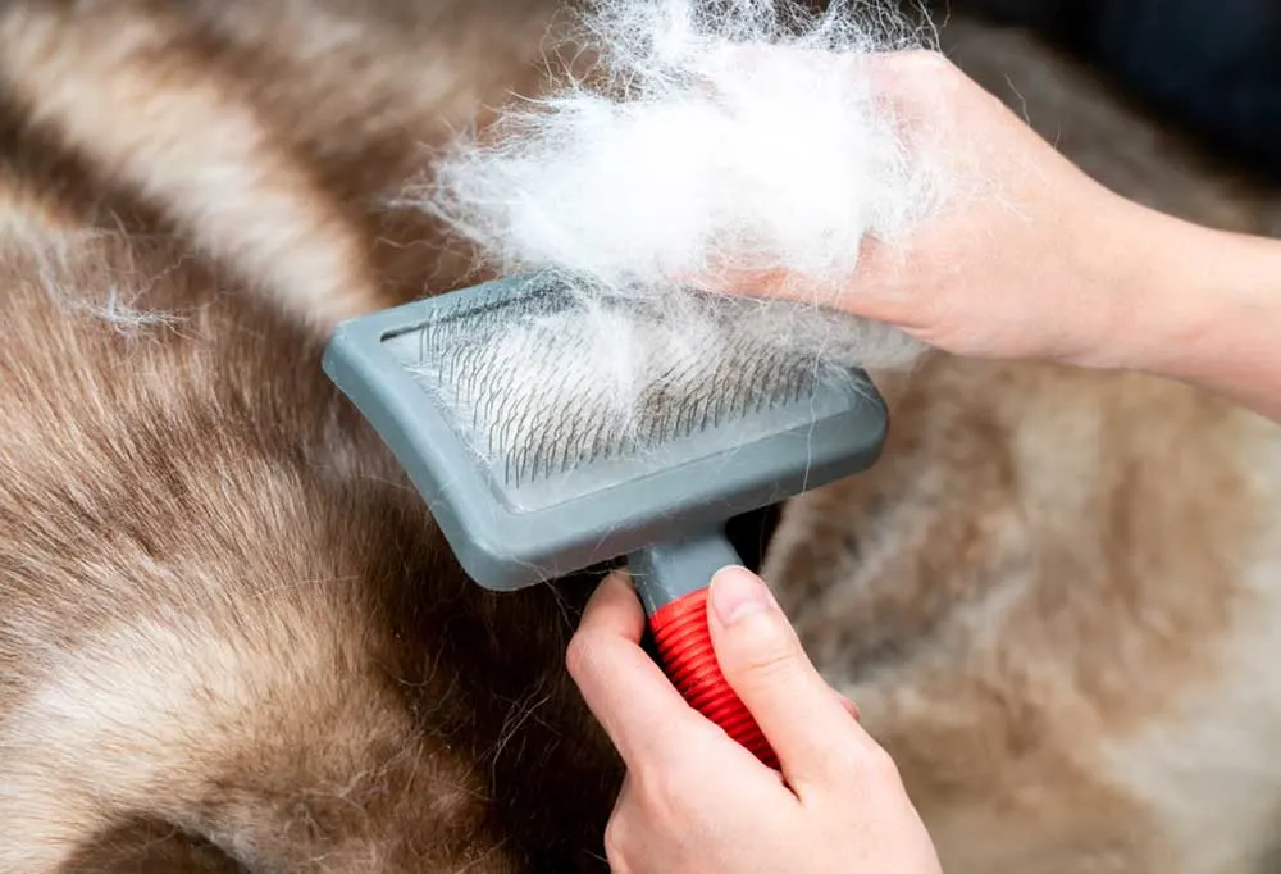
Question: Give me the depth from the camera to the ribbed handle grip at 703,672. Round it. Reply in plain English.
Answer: The camera is separated from the ribbed handle grip at 703,672 by 17 inches.

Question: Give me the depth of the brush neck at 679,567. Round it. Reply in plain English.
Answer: The camera is separated from the brush neck at 679,567 by 17 inches.

